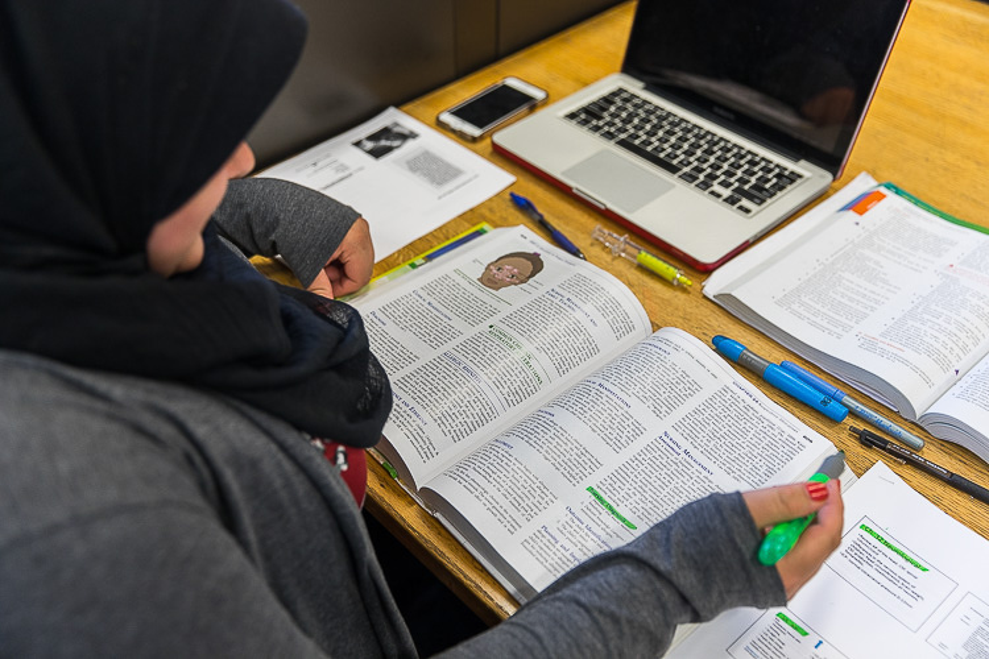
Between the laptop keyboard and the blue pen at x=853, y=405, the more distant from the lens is the laptop keyboard.
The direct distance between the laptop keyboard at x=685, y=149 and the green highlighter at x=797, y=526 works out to 478 mm.
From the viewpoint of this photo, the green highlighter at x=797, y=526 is 702 mm away.
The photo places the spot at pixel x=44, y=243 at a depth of 550 mm.
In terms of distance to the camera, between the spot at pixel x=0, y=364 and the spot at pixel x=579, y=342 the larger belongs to the spot at pixel x=579, y=342.
